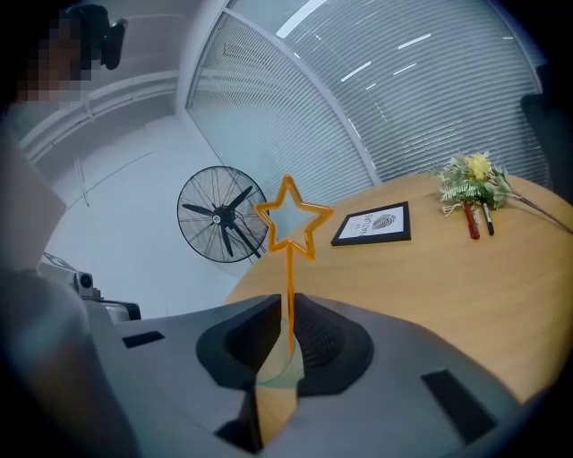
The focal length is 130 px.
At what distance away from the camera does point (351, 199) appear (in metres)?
0.614

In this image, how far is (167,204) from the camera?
41.30 inches

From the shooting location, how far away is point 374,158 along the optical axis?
1.843ft

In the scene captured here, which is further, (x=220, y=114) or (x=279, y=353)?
(x=220, y=114)

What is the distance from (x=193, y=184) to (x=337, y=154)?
1.022 m

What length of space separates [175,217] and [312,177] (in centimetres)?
128.7

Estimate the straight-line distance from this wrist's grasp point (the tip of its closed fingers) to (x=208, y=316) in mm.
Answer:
59

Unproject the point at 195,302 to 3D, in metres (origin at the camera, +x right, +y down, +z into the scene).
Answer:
(-0.894, 0.733, 1.073)

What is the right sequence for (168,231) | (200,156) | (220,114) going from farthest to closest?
(200,156) → (168,231) → (220,114)

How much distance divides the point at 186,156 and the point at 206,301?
154.3 cm

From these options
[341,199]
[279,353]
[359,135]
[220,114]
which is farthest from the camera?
[220,114]

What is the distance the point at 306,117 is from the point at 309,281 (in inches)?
31.32

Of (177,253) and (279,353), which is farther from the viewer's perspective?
(177,253)

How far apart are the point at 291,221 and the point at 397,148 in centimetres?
90.6

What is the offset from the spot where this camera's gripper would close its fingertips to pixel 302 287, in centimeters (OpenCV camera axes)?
(4.3, 9.2, 20.4)

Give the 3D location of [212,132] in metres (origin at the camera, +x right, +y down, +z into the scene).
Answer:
(-0.719, -0.921, 1.048)

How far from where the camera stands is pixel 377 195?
1.541ft

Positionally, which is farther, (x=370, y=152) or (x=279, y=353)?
(x=370, y=152)

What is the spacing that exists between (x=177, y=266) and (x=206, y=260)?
0.925 ft

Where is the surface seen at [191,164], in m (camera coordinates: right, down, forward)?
(-1.033, -0.690, 1.197)

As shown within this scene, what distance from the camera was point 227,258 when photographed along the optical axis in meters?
1.082

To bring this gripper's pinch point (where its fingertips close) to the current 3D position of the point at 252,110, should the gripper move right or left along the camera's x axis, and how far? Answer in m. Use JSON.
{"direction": "left", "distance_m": 0.232}

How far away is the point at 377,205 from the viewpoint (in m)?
0.409

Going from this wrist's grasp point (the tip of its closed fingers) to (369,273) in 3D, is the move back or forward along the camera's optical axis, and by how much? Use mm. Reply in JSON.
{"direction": "forward", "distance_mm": 125}

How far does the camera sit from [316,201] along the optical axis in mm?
920

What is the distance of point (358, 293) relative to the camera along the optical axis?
0.209 metres

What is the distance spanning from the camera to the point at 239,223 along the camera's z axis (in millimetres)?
1132
